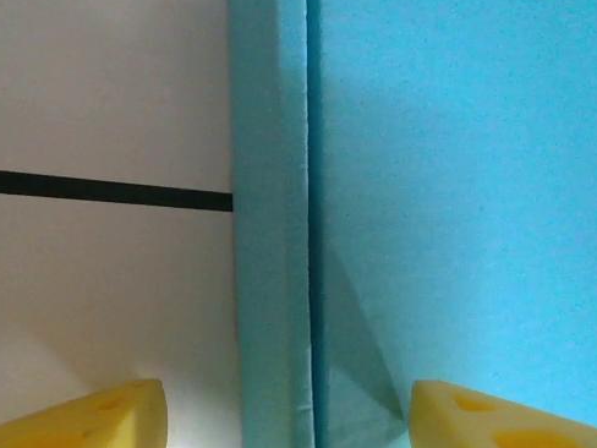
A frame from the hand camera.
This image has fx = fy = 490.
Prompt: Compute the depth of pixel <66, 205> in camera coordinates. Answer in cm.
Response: Approximately 8.8 centimeters.

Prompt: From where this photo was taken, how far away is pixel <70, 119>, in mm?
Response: Approximately 87 millimeters.

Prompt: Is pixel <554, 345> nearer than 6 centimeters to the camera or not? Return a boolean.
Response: False

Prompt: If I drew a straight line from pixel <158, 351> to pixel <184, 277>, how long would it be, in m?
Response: Approximately 0.016 meters.

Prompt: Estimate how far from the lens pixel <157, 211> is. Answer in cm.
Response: Approximately 9.6 centimeters.

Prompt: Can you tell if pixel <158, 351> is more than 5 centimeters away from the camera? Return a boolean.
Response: True

